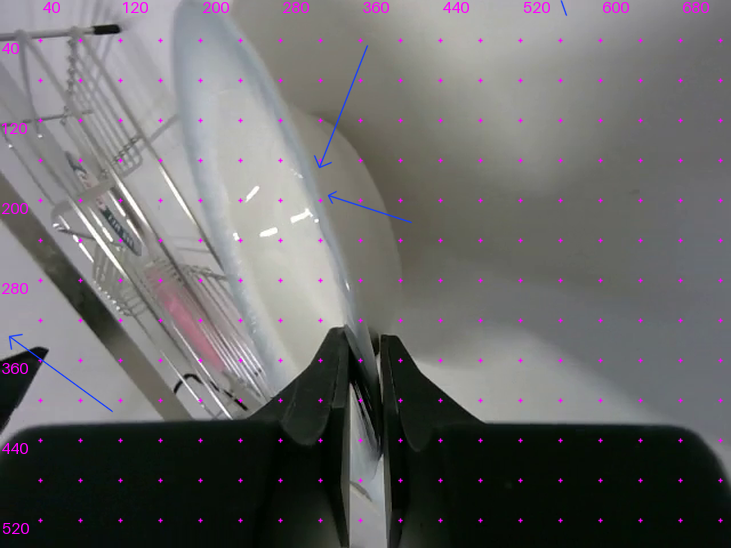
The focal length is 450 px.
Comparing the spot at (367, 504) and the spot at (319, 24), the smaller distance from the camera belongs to the spot at (319, 24).
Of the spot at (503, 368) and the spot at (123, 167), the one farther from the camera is the spot at (123, 167).
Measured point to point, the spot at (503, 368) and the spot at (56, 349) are 104.6 centimeters apart.
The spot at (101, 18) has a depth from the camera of 27.7 centimeters.
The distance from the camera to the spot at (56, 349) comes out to 93.0 centimeters.
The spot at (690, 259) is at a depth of 9.8 centimeters.
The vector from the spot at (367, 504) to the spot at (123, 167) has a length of 47.9 centimeters.
